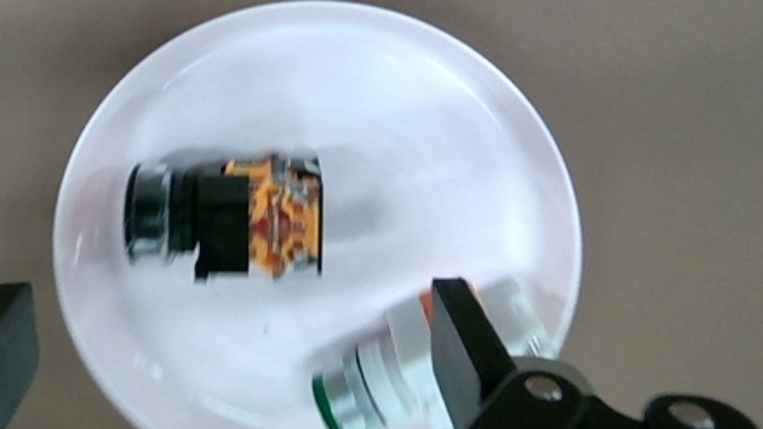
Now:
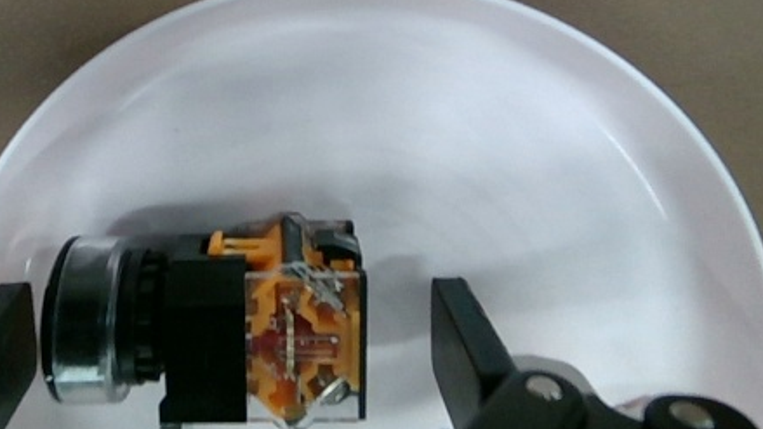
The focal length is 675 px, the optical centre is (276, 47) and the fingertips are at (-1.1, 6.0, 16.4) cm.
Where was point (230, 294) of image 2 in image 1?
[239, 197]
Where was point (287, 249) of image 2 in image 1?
[275, 170]
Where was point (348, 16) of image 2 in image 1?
[316, 26]
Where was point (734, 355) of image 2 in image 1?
[559, 250]
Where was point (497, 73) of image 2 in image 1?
[411, 64]
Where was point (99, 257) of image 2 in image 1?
[157, 176]
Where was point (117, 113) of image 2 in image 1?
[164, 88]
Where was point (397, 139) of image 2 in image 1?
[347, 104]
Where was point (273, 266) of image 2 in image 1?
[266, 180]
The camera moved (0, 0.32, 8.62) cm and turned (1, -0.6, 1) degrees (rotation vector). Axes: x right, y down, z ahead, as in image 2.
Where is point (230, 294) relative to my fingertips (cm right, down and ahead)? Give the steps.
Same point in image 1: (239, 197)
Lens distortion: small
Without the rotation = (239, 197) rotated by (-1, 0.6, -1) degrees = (249, 210)
Parallax in y = 210 − 294 = -84 px
Pixels from centre = 210 − 47 = 163 px
Depth = (focal length × move down − pixels from centre × move ahead) ÷ parallax = (675 × 0.32 − 163 × 8.62) ÷ (-84) = (216 − 1405.06) ÷ (-84) = -1189.06 ÷ (-84) = 14.2 cm
Right of the camera = (x − centre x) × depth ÷ focal length = (230 − 276) × 14.2 ÷ 675 = -1.0 cm
Down from the camera = (y − centre y) × depth ÷ focal length = (294 − 47) × 14.2 ÷ 675 = 5.2 cm
Offset = (right, down, depth) − fingertips = (-1.0, 5.2, 14.2) − (-1.1, 6.0, 16.4) = (0.1, -0.8, -2.2) cm
If I closed now, would that point be between the fingertips? yes
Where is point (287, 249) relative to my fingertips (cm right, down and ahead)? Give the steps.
Same point in image 1: (275, 170)
Lens distortion: small
Without the rotation = (275, 170) rotated by (-1, 0.6, -1) degrees = (284, 182)
Parallax in y = 182 − 249 = -67 px
Pixels from centre = 182 − 47 = 135 px
Depth = (focal length × move down − pixels from centre × move ahead) ÷ parallax = (675 × 0.32 − 135 × 8.62) ÷ (-67) = (216 − 1163.7) ÷ (-67) = -947.7 ÷ (-67) = 14.1 cm
Right of the camera = (x − centre x) × depth ÷ focal length = (287 − 276) × 14.1 ÷ 675 = 0.2 cm
Down from the camera = (y − centre y) × depth ÷ focal length = (249 − 47) × 14.1 ÷ 675 = 4.2 cm
Offset = (right, down, depth) − fingertips = (0.2, 4.2, 14.1) − (-1.1, 6.0, 16.4) = (1.3, -1.8, -2.3) cm
If I closed now, would that point be between the fingertips? no
